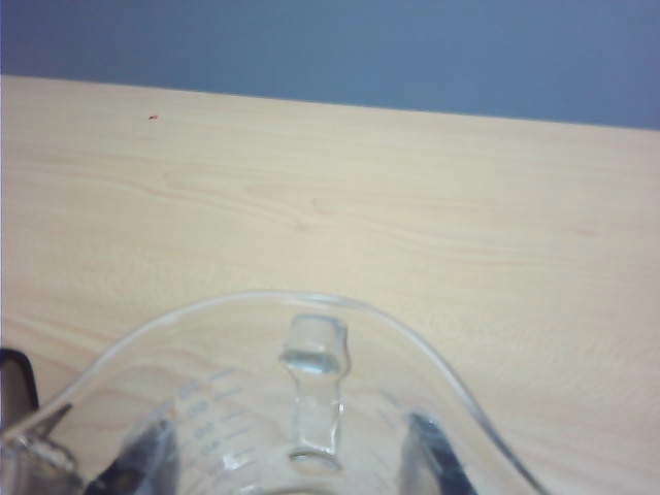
Tell me if pixel column 59, row 393 is beyond 15 inches from the camera.
(a) No
(b) Yes
-> a
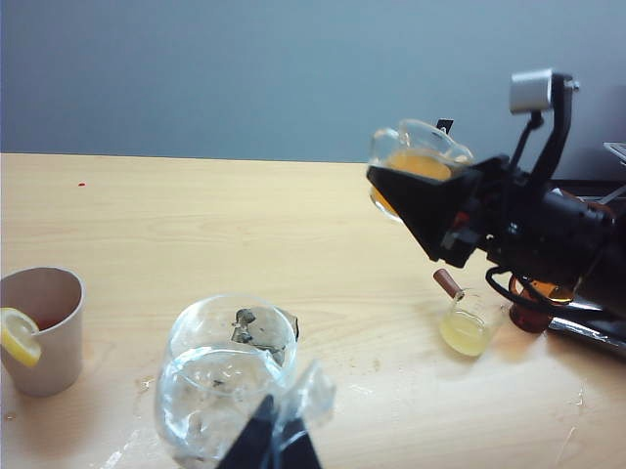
Tell me if pixel column 175, row 77 is beyond 30 inches from the camera.
(a) No
(b) Yes
-> b
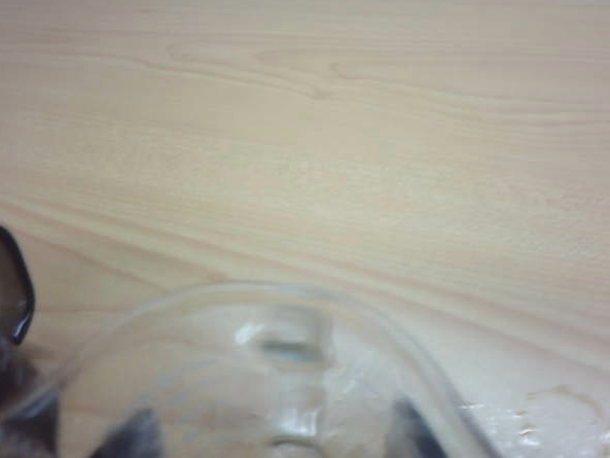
Tell me if pixel column 404, row 29 is beyond 5 inches from the camera.
(a) No
(b) Yes
-> b
